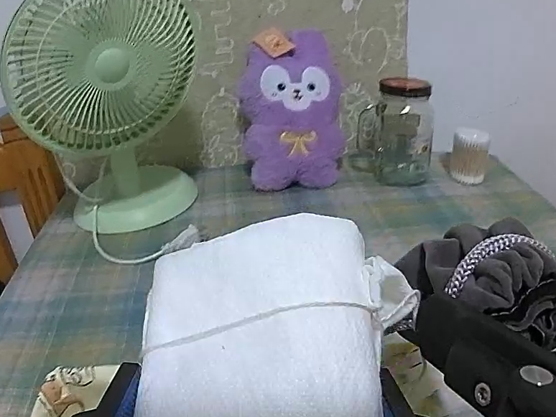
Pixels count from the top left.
Loading items starting from the right side of the image, is the purple plush loaded after or before the green fan?

Before.

If the green fan started tipping sideways toward the purple plush, which side of the green fan, left or right as the camera sees it, would need a brace?

Right.

